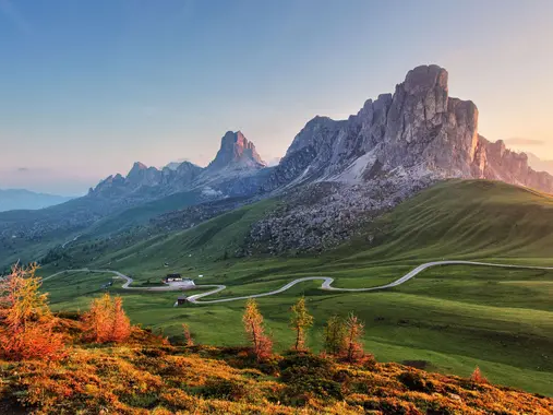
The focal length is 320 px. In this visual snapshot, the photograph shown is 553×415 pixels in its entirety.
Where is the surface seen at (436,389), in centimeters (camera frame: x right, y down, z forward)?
(1845, 2110, 3804)

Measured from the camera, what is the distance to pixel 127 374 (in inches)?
1209

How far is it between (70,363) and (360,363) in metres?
38.9

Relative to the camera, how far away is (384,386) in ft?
122

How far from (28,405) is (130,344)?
32.7 metres

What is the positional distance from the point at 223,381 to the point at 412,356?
48826 millimetres

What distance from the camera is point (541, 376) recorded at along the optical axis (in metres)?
56.5

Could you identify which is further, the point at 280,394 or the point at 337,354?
the point at 337,354

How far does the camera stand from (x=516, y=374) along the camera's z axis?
57.5 meters

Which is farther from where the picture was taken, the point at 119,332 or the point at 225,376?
the point at 119,332

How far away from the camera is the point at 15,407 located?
71.9 feet

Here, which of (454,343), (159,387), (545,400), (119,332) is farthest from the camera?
(454,343)

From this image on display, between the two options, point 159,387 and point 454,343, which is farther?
point 454,343

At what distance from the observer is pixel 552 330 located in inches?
2697

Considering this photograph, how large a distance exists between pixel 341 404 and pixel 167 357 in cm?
2295

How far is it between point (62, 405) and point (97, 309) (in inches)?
1528

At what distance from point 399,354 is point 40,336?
209 ft

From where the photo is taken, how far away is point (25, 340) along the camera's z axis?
1249 inches

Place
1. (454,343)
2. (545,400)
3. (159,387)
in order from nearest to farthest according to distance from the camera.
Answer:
(159,387) → (545,400) → (454,343)

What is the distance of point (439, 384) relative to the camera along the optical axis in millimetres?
39590

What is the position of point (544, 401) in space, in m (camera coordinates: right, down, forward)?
(33.01, 24.00, 41.22)

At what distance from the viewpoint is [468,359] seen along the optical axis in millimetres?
64459

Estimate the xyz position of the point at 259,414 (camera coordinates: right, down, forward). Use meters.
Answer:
(-1.40, 15.91, 24.58)
